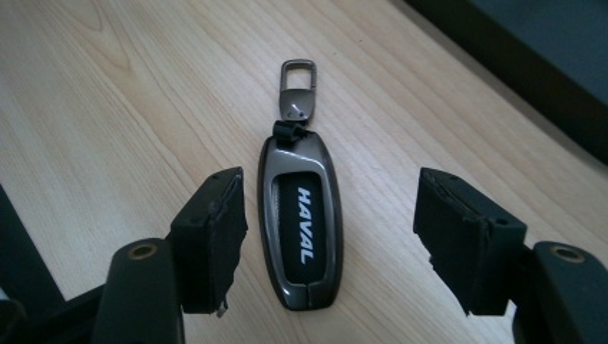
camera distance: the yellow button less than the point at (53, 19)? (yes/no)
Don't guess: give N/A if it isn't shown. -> N/A
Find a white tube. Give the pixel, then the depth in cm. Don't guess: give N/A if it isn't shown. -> N/A
